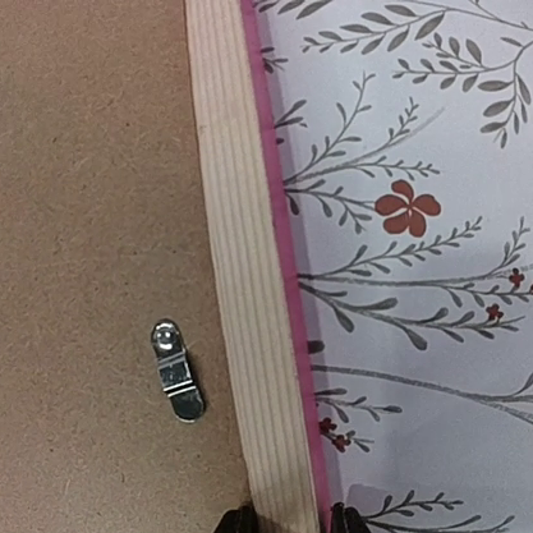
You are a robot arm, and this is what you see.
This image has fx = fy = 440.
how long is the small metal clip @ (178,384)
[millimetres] My estimate is 24 millimetres.
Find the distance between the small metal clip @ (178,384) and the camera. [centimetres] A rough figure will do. Estimated at 10 centimetres.
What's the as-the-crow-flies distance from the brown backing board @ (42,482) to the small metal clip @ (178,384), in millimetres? 57 millimetres
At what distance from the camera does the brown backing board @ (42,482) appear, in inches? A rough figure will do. Its depth is about 4 inches.
